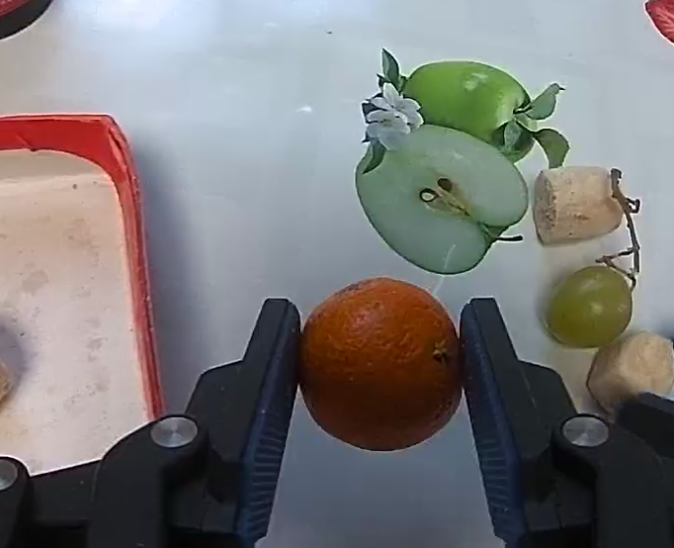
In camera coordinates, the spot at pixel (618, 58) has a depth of 0.242 meters.
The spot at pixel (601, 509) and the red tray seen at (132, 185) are 0.140 meters apart.
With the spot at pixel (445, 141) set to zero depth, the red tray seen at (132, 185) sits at -0.055 meters.
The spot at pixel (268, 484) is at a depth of 0.088 meters.
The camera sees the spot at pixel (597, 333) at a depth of 0.178 meters.
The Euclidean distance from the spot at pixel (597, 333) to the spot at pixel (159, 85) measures 0.175 meters.
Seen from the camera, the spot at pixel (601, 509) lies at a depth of 0.067 meters.
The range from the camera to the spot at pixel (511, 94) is 0.227 meters.
